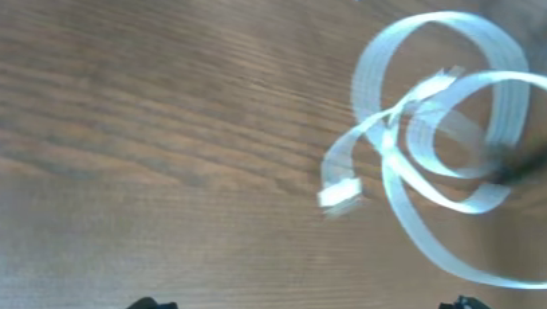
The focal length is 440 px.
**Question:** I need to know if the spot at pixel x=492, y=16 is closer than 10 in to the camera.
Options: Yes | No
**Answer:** No

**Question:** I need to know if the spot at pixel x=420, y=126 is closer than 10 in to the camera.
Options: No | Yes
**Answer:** No

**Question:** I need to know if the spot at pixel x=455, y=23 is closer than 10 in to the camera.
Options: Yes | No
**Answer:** No

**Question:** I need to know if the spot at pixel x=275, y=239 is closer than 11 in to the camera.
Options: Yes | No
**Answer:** No

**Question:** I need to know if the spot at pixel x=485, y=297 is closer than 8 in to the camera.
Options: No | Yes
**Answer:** No

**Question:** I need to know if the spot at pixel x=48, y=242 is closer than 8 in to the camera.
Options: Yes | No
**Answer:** No

